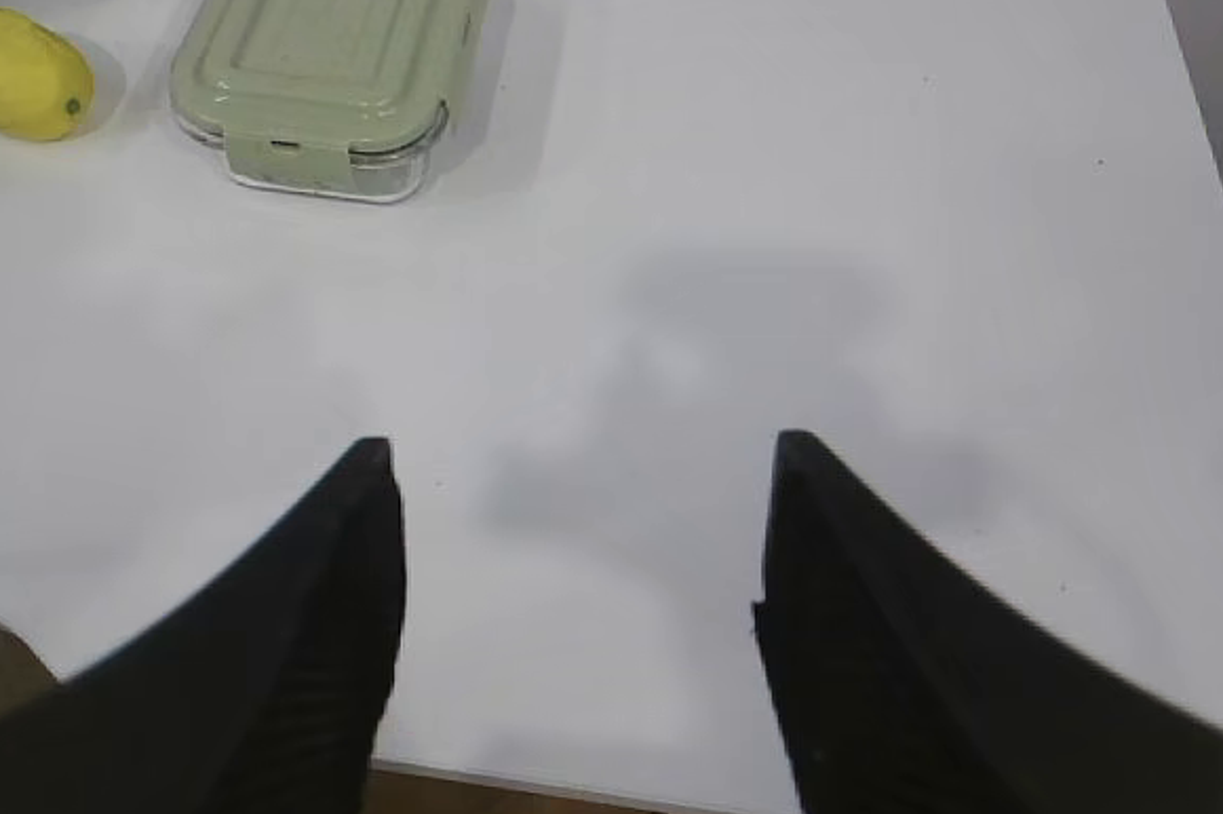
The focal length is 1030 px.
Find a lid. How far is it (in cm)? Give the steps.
Pixel: (327, 47)
Opposite edges: (202, 7), (468, 74)
Size in the image = √((468 - 202)² + (74 - 7)²) = 274 px
Physical size ≈ 10.6 cm
Distance from the camera = focal length · physical size / size in the image = 1030 · 10.6 / 274 = 39.8 cm
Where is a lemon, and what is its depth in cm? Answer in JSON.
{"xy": [5, 68], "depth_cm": 40.5}
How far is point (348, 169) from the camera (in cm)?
39.0
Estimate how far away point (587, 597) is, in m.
0.34
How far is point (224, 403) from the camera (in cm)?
37.4
